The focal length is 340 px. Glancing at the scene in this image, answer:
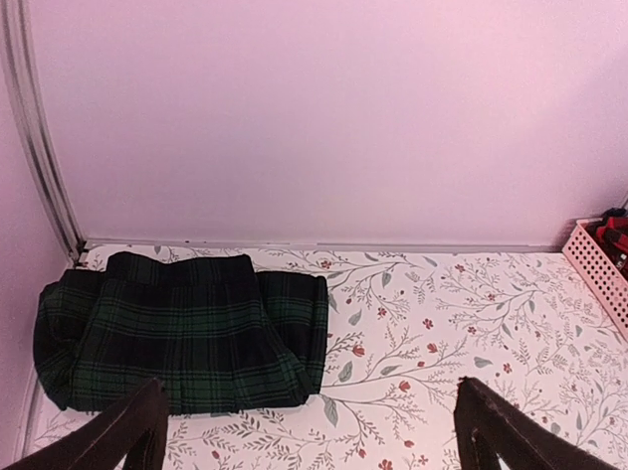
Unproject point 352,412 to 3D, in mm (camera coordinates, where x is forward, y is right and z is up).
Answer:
(349, 44, -203)

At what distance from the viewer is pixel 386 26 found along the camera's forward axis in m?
0.33

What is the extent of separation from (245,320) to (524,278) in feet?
1.69

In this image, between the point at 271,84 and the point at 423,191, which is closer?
the point at 271,84

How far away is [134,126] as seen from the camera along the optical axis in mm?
366

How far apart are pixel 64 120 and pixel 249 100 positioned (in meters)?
0.25

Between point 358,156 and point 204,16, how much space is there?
0.866ft

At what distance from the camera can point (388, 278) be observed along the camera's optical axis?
50.7 centimetres

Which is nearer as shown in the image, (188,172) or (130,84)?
(130,84)

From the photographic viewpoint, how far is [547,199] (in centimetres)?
55.9

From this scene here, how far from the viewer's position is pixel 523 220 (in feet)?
1.94

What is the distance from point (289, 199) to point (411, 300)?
23.3 cm

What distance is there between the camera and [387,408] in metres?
0.36

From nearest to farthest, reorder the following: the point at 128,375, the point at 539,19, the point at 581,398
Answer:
the point at 128,375 < the point at 539,19 < the point at 581,398

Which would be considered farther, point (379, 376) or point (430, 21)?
point (379, 376)

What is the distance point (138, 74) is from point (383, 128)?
1.020 feet

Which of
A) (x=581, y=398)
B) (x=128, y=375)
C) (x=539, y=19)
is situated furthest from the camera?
(x=581, y=398)

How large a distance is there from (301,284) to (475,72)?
36.4 cm

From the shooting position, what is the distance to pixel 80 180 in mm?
401

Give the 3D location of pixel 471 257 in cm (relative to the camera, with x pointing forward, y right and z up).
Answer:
(57.2, 28.6, -4.2)

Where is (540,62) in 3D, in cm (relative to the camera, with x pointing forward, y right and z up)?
(36.4, 32.3, 24.4)

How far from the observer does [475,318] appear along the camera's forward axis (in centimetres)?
47.3

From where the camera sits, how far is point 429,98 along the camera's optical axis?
1.303ft
